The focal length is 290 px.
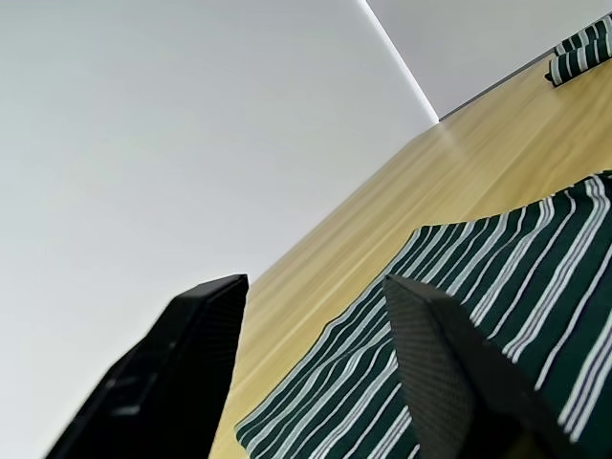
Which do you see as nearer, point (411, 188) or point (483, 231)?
point (483, 231)

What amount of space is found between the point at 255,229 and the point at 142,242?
0.767 feet

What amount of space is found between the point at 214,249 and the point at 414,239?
17.80 inches

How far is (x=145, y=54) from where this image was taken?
62.2 cm

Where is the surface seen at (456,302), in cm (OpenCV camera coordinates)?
(3.7, 1.3, 7.3)

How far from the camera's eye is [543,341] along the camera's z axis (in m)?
0.154

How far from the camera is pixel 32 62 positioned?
1.790ft

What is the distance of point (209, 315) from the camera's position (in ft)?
0.231

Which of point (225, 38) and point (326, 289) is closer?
point (326, 289)

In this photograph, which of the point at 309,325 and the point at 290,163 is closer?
the point at 309,325

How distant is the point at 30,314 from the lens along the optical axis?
0.516 meters

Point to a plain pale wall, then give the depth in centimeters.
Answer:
(191, 115), 64.8 centimeters

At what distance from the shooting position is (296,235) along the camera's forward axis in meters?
0.726

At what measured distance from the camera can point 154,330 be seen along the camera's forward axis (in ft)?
0.204

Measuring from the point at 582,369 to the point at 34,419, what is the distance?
2.515ft

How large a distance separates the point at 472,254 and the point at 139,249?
1.948 ft

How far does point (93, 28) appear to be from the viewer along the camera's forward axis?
0.586 metres

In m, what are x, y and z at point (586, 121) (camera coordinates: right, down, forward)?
(0.294, -0.136, 0.304)
